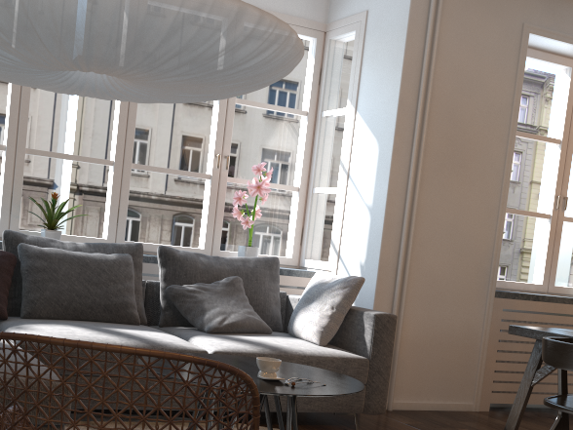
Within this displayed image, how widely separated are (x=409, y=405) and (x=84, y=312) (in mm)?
2231

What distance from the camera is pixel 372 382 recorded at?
468cm

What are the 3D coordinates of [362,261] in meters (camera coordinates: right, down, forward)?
(0.48, 0.30, 5.53)

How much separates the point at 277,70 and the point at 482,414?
11.4 feet

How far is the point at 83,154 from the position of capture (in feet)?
180

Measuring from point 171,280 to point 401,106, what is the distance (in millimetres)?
1764

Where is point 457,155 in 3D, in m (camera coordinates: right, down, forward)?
(1.07, -0.37, 5.65)

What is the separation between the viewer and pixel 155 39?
256cm

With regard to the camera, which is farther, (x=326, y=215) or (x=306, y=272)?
(x=326, y=215)

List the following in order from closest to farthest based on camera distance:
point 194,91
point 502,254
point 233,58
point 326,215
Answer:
1. point 233,58
2. point 194,91
3. point 326,215
4. point 502,254

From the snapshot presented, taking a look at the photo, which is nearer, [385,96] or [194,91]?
[194,91]

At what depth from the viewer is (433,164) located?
5559 mm

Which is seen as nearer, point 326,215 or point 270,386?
point 270,386

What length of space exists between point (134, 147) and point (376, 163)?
167 ft

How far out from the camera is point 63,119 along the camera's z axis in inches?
2246

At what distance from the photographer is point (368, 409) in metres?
4.67

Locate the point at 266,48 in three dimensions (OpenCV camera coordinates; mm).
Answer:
(-66, -518, 2779)

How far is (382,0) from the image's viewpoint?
5705 mm

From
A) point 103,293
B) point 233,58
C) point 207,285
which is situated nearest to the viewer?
point 233,58

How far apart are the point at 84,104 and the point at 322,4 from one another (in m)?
50.9

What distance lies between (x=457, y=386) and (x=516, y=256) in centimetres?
5537

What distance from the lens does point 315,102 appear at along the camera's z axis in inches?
245

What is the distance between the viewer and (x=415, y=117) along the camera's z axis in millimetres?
5479
